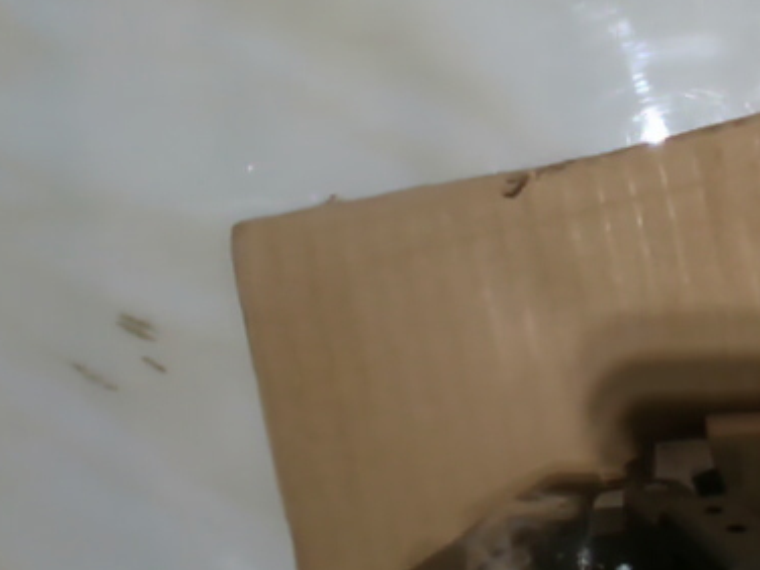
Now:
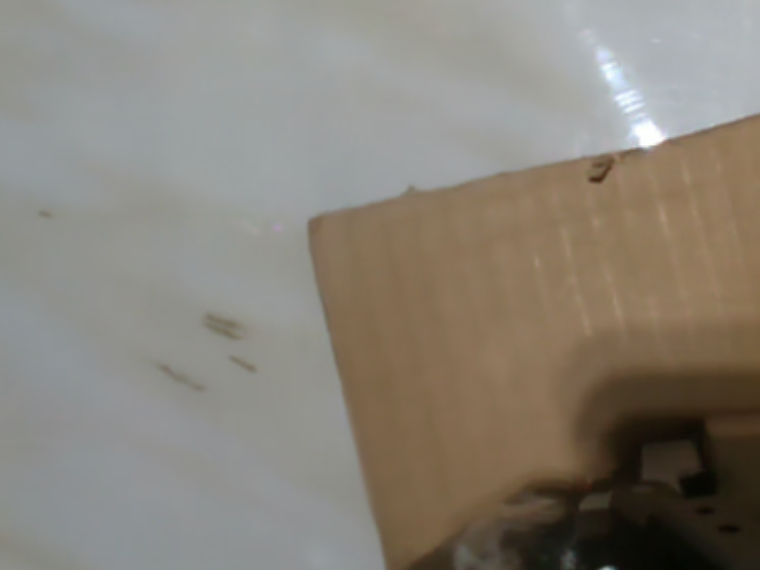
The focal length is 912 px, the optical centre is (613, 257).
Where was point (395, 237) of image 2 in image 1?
[308, 245]
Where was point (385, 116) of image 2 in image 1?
[304, 120]
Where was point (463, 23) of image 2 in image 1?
[385, 29]
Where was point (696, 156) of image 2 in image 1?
[612, 173]
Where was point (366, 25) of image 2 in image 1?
[287, 27]
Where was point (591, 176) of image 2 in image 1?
[505, 192]
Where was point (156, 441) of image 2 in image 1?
[72, 437]
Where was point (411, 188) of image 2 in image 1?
[332, 197]
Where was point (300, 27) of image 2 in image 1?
[220, 27]
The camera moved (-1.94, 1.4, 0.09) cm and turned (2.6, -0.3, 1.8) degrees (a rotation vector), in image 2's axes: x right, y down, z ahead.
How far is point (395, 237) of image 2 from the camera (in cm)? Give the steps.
In image 1: (308, 245)
Lens distortion: small
With the camera's turn undone = (308, 245) rotated by (-2.6, 0.3, -1.8) degrees = (314, 296)
Parallax in x = 314 - 395 = -81 px
Pixels from centre = 314 - 613 = -299 px
Depth = (focal length × move right - pixels from centre × move ahead) / parallax = (912 × (-1.94) - (-299) × 0.09) / (-81) = (-1769.28 - (-26.91)) / (-81) = -1742.37 / (-81) = 21.5 cm
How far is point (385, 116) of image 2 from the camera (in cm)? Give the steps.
In image 1: (304, 120)
Lens distortion: small
With the camera's turn undone = (304, 120) rotated by (-2.6, 0.3, -1.8) degrees = (308, 172)
Parallax in x = 308 - 385 = -77 px
Pixels from centre = 308 - 613 = -305 px
Depth = (focal length × move right - pixels from centre × move ahead) / parallax = (912 × (-1.94) - (-305) × 0.09) / (-77) = (-1769.28 - (-27.45)) / (-77) = -1741.83 / (-77) = 22.6 cm
